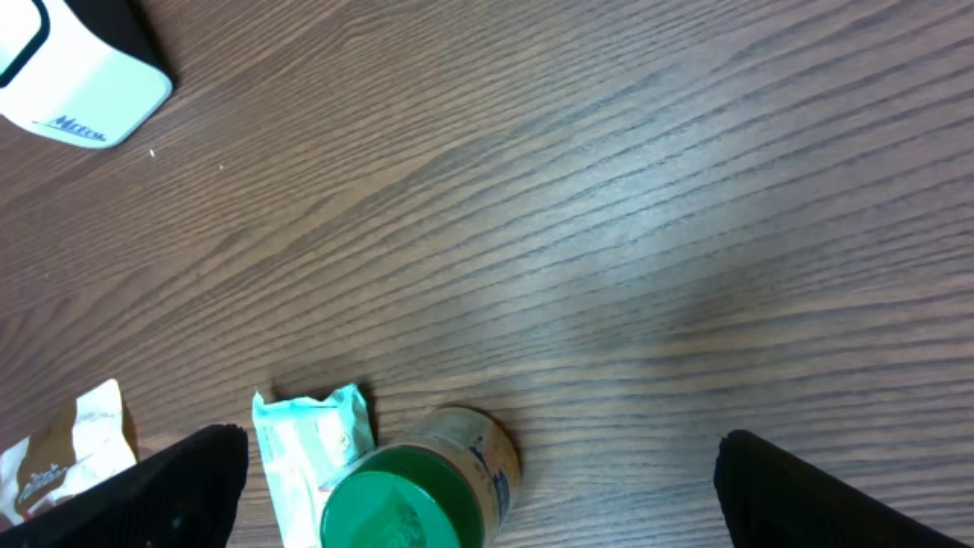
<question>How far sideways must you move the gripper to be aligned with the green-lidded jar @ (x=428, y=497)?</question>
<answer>2.1cm to the left</answer>
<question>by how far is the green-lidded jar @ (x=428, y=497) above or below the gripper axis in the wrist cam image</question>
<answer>8.4cm down</answer>
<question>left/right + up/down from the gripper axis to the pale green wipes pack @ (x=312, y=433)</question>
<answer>9.5cm to the left and 12.3cm down</answer>
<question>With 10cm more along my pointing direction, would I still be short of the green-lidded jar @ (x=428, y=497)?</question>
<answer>nope</answer>
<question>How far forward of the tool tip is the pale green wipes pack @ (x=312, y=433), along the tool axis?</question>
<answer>13.8cm</answer>
